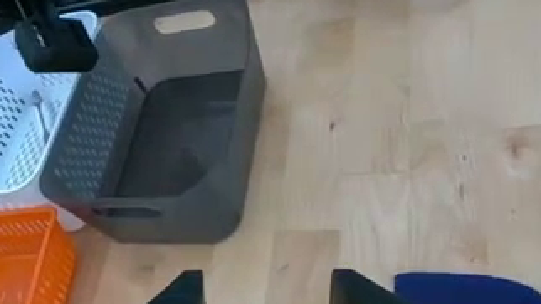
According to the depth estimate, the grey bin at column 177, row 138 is 0.478 metres from the camera.
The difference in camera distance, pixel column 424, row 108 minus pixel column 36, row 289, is 0.063 metres.
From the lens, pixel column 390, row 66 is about 0.459 metres away.
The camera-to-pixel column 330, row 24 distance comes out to 0.509 metres.
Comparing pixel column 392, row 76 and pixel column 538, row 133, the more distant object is pixel column 392, row 76.
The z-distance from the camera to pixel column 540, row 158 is 0.377 metres.
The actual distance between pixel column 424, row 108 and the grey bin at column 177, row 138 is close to 0.205 metres.
